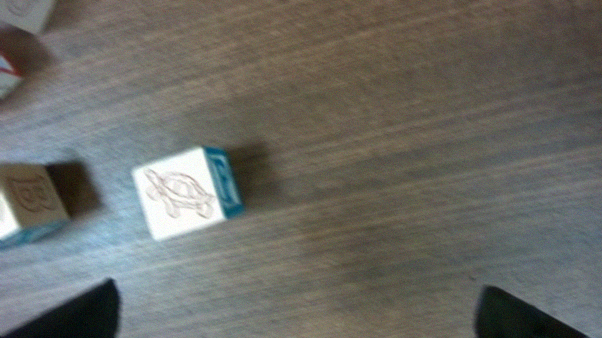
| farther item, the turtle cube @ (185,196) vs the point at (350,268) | The point at (350,268). |
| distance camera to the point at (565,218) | 158 mm. |
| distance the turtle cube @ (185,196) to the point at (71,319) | 69 mm. |
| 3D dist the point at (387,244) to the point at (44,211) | 154 mm. |
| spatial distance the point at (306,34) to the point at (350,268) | 107 mm. |
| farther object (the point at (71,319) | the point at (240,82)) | The point at (240,82). |
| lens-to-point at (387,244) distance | 165 mm. |
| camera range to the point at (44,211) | 163 mm. |
